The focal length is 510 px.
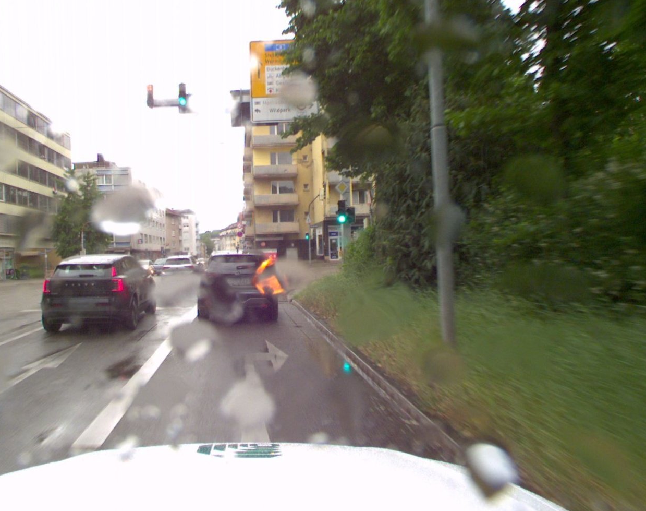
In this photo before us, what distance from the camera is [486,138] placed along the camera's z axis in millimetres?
8151

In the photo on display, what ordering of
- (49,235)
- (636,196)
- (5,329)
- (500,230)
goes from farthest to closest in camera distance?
(49,235) → (5,329) → (500,230) → (636,196)

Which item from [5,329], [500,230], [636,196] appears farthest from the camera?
[5,329]

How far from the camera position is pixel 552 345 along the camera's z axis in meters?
4.87

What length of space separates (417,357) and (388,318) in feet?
5.42

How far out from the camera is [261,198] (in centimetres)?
5077

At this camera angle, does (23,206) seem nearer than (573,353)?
No

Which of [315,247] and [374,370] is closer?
[374,370]

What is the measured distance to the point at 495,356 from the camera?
4703mm

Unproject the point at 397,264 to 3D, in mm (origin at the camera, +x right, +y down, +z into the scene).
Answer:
(1231, 158, 9552)

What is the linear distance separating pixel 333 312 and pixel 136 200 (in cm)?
6948

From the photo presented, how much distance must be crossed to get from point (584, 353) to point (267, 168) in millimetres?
48233

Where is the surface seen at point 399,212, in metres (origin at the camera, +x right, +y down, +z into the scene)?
(1.28, -0.77, 9.57)

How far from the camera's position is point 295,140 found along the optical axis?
12.8m

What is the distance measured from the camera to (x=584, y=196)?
6038 mm

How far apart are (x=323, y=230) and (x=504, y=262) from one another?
40.0 meters

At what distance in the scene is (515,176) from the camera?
27.6 ft

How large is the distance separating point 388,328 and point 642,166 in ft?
10.5

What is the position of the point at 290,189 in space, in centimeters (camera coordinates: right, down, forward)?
(-409, -734, 5666)

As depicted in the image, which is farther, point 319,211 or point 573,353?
point 319,211

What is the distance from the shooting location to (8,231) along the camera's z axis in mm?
45154

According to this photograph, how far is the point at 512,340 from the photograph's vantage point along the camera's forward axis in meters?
4.96

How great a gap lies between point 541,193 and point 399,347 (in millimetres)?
2726
